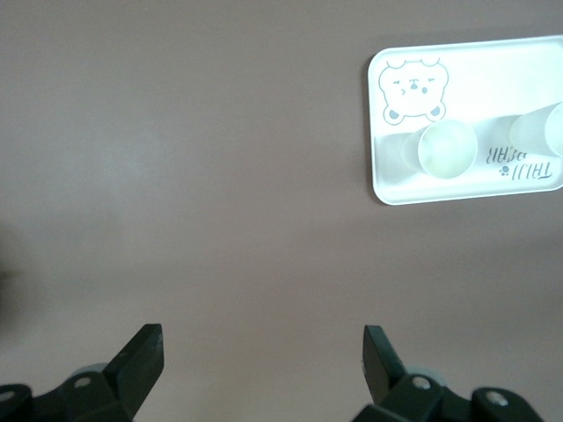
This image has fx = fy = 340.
Q1. For this image, determine the depth of the spot at pixel (x=156, y=301). [m] Roughly is fine.
A1. 0.52 metres

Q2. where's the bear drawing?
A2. the bear drawing is on the white tray.

Q3. What depth does the camera see the spot at pixel (x=317, y=26) at (m)? Roughly is fine.
A3. 0.47 metres

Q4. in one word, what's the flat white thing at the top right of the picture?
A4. tray

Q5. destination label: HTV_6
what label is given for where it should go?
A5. HTV_6

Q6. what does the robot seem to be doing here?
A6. handling cups and a tray

Q7. How far is the tray seen at (x=501, y=83) from where the picture was taken (m)? Roughly is fine.
A7. 0.49 metres

Q8. What distance is the spot at pixel (x=502, y=219) from the camera at (m)? Roughly is fine.
A8. 0.53 metres

